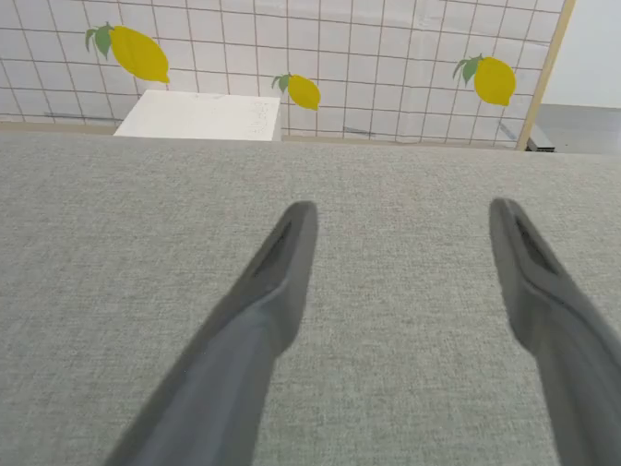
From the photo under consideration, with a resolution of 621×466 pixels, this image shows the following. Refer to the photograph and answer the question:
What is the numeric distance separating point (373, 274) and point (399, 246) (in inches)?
0.88

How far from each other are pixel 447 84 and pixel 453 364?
0.684 meters

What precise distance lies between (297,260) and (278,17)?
681 millimetres

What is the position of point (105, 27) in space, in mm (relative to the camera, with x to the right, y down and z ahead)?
(-312, -316, 710)

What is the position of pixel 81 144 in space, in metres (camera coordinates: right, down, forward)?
(-0.134, -0.054, 0.285)

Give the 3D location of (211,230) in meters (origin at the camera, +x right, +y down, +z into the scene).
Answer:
(-0.046, -0.002, 0.222)

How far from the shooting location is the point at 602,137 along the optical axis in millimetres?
994

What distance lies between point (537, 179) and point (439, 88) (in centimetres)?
54.6

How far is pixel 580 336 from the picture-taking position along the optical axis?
0.067 m

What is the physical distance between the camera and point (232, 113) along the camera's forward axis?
74.2cm

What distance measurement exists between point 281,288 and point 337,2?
26.79 inches

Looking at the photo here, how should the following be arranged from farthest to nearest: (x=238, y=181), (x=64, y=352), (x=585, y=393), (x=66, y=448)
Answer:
(x=238, y=181) > (x=64, y=352) > (x=66, y=448) > (x=585, y=393)

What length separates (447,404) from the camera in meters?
0.154

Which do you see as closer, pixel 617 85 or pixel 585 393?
pixel 585 393

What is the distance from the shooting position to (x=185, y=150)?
11.11 inches

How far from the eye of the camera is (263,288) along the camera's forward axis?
0.089 m

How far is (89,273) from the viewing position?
201 millimetres

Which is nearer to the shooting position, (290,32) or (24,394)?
(24,394)

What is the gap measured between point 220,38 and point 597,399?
0.755 meters

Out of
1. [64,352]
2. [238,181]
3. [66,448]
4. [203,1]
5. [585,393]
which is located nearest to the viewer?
[585,393]

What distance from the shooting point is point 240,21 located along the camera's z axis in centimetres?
69.2

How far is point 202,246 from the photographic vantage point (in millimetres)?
213
